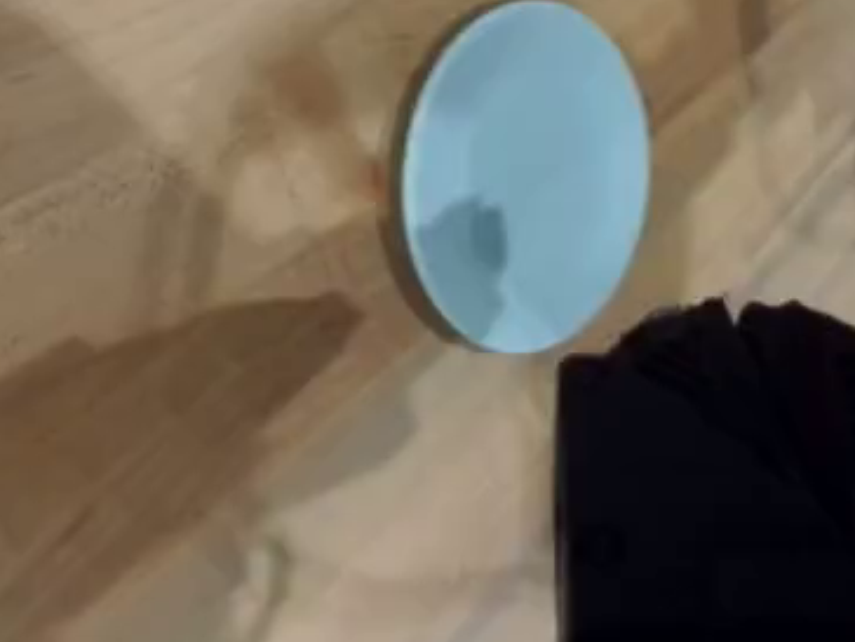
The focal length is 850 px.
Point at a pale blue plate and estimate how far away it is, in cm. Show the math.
Pixel: (527, 144)
Opposite edges: (526, 1), (526, 351)
Size in the image = 351 - 1 = 350 px
True size ≈ 11.2 cm
Distance = focal length · true size / size in the image = 850 · 11.2 / 350 = 27.2 cm
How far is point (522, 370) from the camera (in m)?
0.297
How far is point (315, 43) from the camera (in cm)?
22.2
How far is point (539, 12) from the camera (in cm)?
27.0
